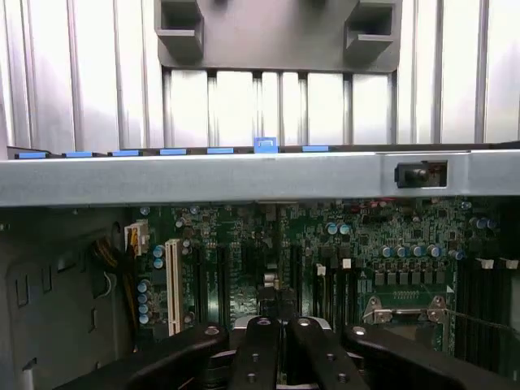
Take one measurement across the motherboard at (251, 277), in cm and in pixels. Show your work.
Real size: about 27.6 cm
Opposite edges: (136, 279), (456, 275)
Size in pixels = sqrt((456 - 136)^2 + (279 - 275)^2) = 320 px
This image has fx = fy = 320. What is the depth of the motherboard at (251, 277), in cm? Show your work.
Depth = focal length * real size / size in pixels = 320 * 27.6 / 320 = 27.6 cm
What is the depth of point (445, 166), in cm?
11.8
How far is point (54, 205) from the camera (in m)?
0.12
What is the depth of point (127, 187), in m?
0.12
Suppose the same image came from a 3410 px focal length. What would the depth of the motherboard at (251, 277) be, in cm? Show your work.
Depth = focal length * real size / size in pixels = 3410 * 27.6 / 320 = 294.1 cm
